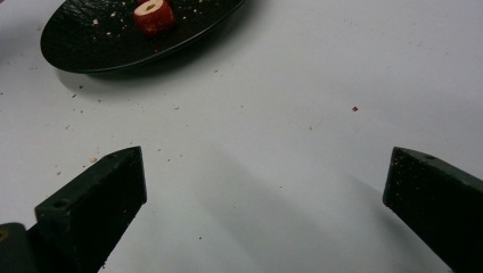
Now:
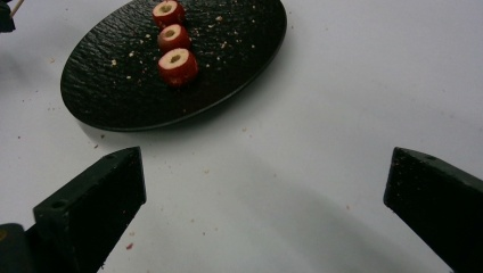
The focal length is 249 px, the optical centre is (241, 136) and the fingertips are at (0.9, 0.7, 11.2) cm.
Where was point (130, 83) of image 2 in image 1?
[109, 38]
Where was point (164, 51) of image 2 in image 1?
[140, 3]
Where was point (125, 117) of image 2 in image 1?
[100, 62]
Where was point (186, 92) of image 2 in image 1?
[161, 40]
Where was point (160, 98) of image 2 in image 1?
[135, 47]
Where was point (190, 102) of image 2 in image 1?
[163, 45]
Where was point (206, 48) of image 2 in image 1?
[185, 4]
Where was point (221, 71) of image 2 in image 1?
[197, 20]
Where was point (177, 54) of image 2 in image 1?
[152, 3]
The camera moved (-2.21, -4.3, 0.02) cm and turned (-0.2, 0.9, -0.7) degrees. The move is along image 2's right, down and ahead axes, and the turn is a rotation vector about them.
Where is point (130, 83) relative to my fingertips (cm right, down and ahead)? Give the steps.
Match in image 1: (109, 38)
Lens distortion: small
Without the rotation = (109, 38) rotated by (0.2, -0.9, 0.7) degrees = (105, 35)
Disparity in y = 35 - 83 = -48 px
Pixels from centre = 35 - 136 = -101 px
Depth = (focal length * move down - pixels from centre * move ahead) / disparity = (249 * (-4.3) - (-101) * 0.02) / (-48) = (-1070.7 - (-2.02)) / (-48) = -1068.68 / (-48) = 22.3 cm
Right of the camera = (x - centre x) * depth / focal length = (130 - 241) * 22.3 / 249 = -9.9 cm
Down from the camera = (y - centre y) * depth / focal length = (83 - 136) * 22.3 / 249 = -4.7 cm
Offset = (right, down, depth) - fingertips = (-9.9, -4.7, 22.3) - (0.9, 0.7, 11.2) = (-10.8, -5.4, 11.1) cm
Between the fingers? no
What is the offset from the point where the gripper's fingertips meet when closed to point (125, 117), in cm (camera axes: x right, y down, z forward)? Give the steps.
Match in image 1: (100, 62)
Lens distortion: small
Without the rotation = (100, 62) rotated by (0.2, -0.9, 0.7) degrees = (96, 59)
Disparity in y = 59 - 117 = -58 px
Pixels from centre = 59 - 136 = -77 px
Depth = (focal length * move down - pixels from centre * move ahead) / disparity = (249 * (-4.3) - (-77) * 0.02) / (-58) = (-1070.7 - (-1.54)) / (-58) = -1069.16 / (-58) = 18.4 cm
Right of the camera = (x - centre x) * depth / focal length = (125 - 241) * 18.4 / 249 = -8.6 cm
Down from the camera = (y - centre y) * depth / focal length = (117 - 136) * 18.4 / 249 = -1.4 cm
Offset = (right, down, depth) - fingertips = (-8.6, -1.4, 18.4) - (0.9, 0.7, 11.2) = (-9.5, -2.1, 7.2) cm
Between the fingers? no
